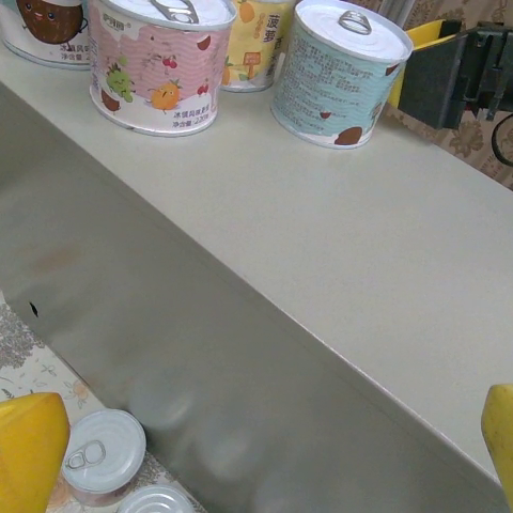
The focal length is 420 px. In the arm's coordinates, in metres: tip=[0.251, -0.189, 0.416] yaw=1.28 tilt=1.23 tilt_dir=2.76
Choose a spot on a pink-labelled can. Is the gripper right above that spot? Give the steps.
Pink-labelled can: at (158, 70)
Spot straight below the gripper: (233, 478)
Gap right in the image ≈ -0.056 m
Gap up in the image ≈ 0.168 m
Image right, in the arm's axes = (cos(yaw), sin(yaw)) = (cos(1.28), sin(1.28)) = (0.287, 0.958)
Image up, in the arm's axes = (-sin(yaw), cos(yaw)) = (-0.958, 0.287)
Move = gap right × image right + gap up × image up = -0.056 × (0.287, 0.958) + 0.168 × (-0.958, 0.287) = (-0.177, -0.005) m
Goal = tip + move = (0.251, -0.189) + (-0.177, -0.005) = (0.074, -0.194) m
Length of the move = √((-0.177)² + (-0.005)²) = 0.177 m
Lined up (within 0.02 m)? 0.177 ≥ 0.02, so no
